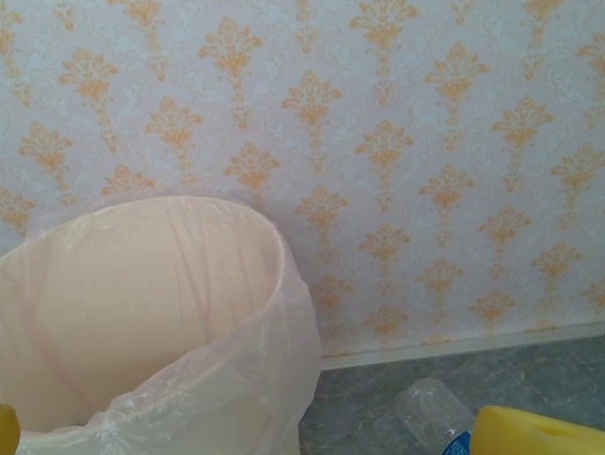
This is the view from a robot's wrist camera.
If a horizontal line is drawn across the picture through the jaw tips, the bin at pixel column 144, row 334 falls above it.
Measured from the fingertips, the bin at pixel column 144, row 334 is 427 millimeters away.
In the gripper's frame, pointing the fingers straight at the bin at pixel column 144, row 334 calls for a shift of 113 millimeters left and 223 millimeters down.
